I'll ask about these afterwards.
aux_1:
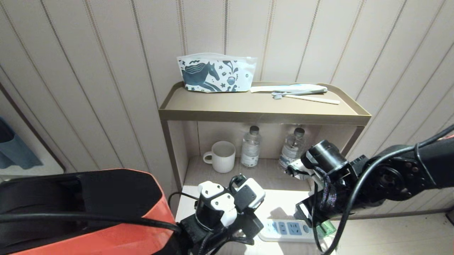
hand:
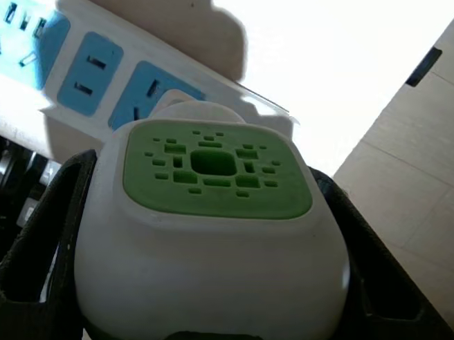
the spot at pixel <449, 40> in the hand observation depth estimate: 42.4 inches.
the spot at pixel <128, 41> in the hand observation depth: 8.1 inches.
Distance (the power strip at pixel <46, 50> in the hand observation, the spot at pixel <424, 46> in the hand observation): 7.4 inches.
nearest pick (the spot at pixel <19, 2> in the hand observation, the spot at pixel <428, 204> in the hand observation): The spot at pixel <19, 2> in the hand observation.
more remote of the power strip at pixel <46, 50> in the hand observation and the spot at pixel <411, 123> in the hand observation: The spot at pixel <411, 123> in the hand observation.
